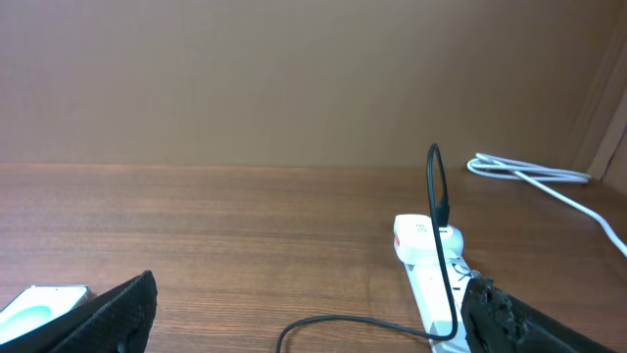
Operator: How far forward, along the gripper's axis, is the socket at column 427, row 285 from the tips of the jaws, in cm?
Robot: 17.5
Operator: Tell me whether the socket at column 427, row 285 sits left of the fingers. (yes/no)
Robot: no
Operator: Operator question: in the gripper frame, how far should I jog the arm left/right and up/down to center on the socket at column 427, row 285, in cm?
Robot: 11.8 right / 16.4 down
